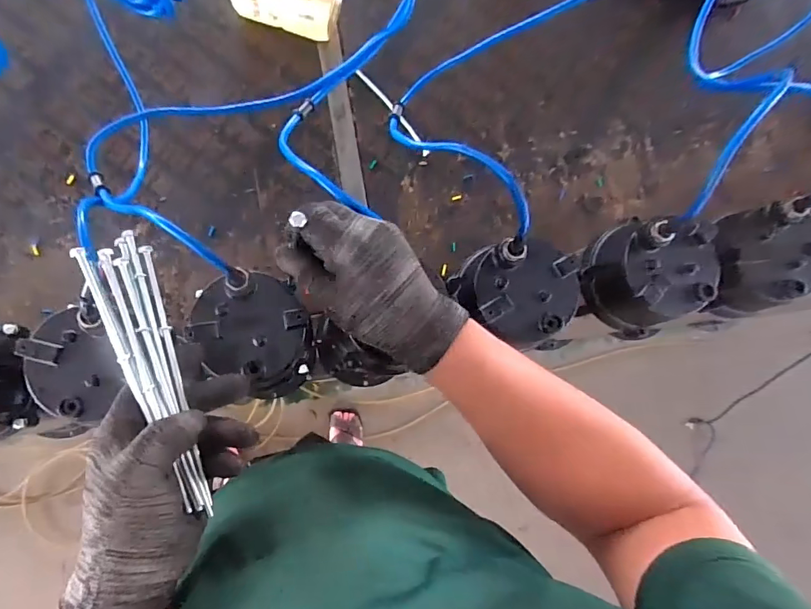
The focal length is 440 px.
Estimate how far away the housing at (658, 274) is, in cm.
51.1
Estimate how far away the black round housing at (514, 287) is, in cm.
47.5
